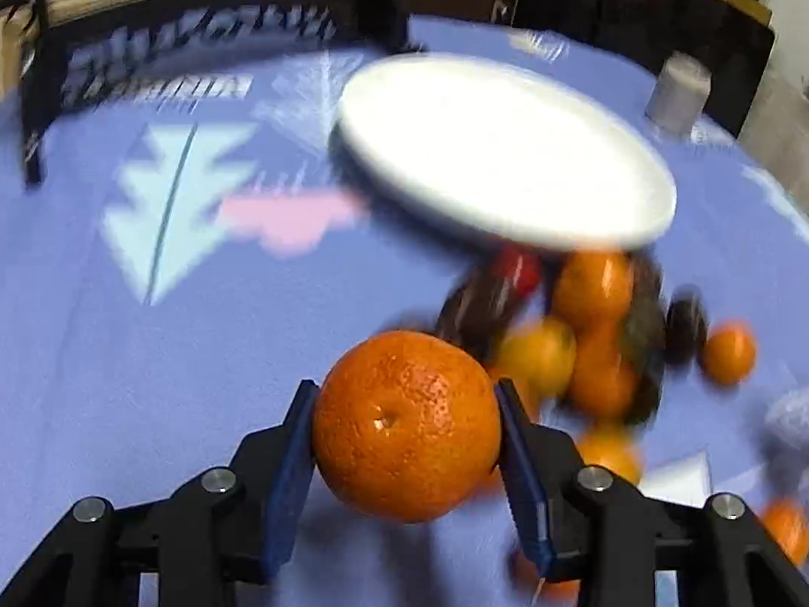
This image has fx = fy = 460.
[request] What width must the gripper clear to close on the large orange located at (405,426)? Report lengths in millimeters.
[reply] Somewhere near 42 millimeters.
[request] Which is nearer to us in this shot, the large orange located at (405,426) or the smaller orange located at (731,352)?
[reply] Closer: the large orange
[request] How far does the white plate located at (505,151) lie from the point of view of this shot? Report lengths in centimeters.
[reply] About 34.8 centimeters from the camera.
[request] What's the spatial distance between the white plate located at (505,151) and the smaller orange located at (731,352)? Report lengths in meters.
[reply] ~0.221 meters
